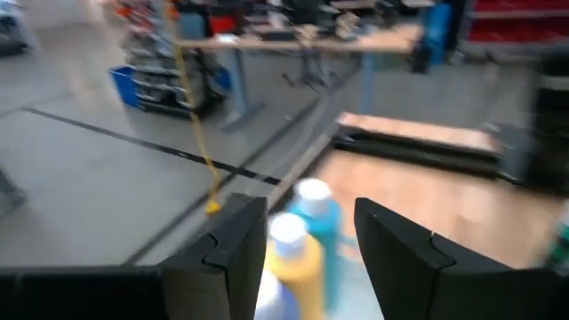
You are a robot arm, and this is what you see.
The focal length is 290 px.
Say how far point (353, 93) is from the yellow bottle at (298, 266). Measure in feet. Tell me briefly.
I get 10 feet.
Work out how far point (233, 138) is from the camera's viewpoint. Measure in feet. Tell me briefly.
Point (233, 138) sits about 8 feet away.
Estimate how far from the lens point (196, 173) is. Measure in feet. Tell me briefly.
I'd say 7 feet.
